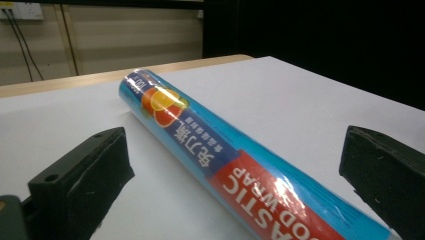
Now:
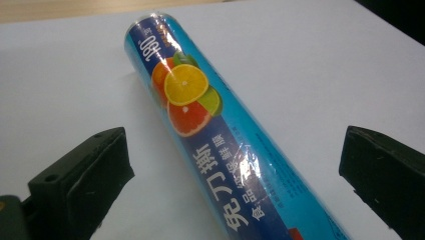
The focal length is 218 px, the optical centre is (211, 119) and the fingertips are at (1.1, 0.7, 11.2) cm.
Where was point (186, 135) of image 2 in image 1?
[168, 125]
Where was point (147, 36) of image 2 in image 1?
[136, 80]
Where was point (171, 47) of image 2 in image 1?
[153, 82]
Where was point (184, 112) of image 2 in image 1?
[166, 112]
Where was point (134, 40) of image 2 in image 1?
[127, 85]
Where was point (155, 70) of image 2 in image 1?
[143, 96]
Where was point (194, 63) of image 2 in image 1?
[169, 88]
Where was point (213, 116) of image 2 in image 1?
[184, 109]
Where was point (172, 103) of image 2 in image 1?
[157, 110]
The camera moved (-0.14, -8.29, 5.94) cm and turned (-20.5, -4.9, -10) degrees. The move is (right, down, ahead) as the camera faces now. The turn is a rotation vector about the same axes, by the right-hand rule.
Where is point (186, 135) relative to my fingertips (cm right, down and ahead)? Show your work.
Same point in image 1: (168, 125)
Lens distortion: small
Corrected for the turn = (168, 125) rotated by (20.5, 4.9, 10) degrees = (192, 39)
Shift in y = 39 - 135 = -96 px
Pixels from centre = 39 - 119 = -80 px
Depth = (focal length × move down - pixels from centre × move ahead) / shift = (218 × (-8.29) - (-80) × 5.94) / (-96) = (-1807.22 - (-475.2)) / (-96) = -1332.02 / (-96) = 13.9 cm
Right of the camera = (x - centre x) × depth / focal length = (186 - 211) × 13.9 / 218 = -1.6 cm
Down from the camera = (y - centre y) × depth / focal length = (135 - 119) × 13.9 / 218 = 1.0 cm
Offset = (right, down, depth) - fingertips = (-1.6, 1.0, 13.9) - (1.1, 0.7, 11.2) = (-2.7, 0.3, 2.7) cm
Between the fingers? no
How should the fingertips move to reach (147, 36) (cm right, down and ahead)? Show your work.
Same point in image 1: (136, 80)
Lens distortion: small
Corrected for the turn = (136, 80) rotated by (20.5, 4.9, 10) degrees = (163, -21)
Shift in y = -21 - 36 = -57 px
Pixels from centre = -21 - 119 = -140 px
Depth = (focal length × move down - pixels from centre × move ahead) / shift = (218 × (-8.29) - (-140) × 5.94) / (-57) = (-1807.22 - (-831.6)) / (-57) = -975.62 / (-57) = 17.1 cm
Right of the camera = (x - centre x) × depth / focal length = (147 - 211) × 17.1 / 218 = -5.0 cm
Down from the camera = (y - centre y) × depth / focal length = (36 - 119) × 17.1 / 218 = -6.5 cm
Offset = (right, down, depth) - fingertips = (-5.0, -6.5, 17.1) - (1.1, 0.7, 11.2) = (-6.1, -7.2, 5.9) cm
Between the fingers? no
